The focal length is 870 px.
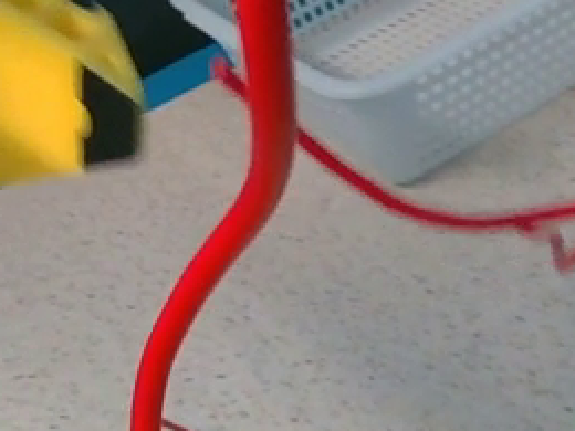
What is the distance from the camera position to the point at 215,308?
525 millimetres

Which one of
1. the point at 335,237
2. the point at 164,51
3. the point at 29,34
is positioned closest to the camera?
the point at 29,34

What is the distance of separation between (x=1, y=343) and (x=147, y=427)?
1.616 ft

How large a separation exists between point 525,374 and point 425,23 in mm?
361

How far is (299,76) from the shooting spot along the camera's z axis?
514 millimetres

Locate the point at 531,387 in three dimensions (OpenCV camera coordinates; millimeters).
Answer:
(113, 81, 435)

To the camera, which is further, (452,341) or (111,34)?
(452,341)

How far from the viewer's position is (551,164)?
21.89 inches

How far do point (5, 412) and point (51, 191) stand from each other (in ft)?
0.74

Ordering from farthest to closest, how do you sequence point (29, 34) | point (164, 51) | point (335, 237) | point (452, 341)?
point (164, 51), point (335, 237), point (452, 341), point (29, 34)

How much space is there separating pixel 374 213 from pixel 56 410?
230mm

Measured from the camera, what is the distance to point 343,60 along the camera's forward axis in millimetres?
708

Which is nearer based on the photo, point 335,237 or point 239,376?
point 239,376

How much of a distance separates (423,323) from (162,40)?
0.42m

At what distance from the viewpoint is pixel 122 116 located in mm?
172

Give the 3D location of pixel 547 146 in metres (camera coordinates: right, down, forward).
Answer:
(0.158, -0.043, 0.570)

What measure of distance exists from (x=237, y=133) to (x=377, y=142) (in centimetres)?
16.8

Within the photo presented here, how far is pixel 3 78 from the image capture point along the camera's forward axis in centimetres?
17.9

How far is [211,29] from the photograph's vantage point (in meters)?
0.59

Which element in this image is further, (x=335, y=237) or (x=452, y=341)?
(x=335, y=237)

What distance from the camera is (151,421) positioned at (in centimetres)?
8.7

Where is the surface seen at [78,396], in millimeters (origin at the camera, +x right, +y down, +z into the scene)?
(-121, 106, 493)

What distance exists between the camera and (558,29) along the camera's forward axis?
54.2 cm
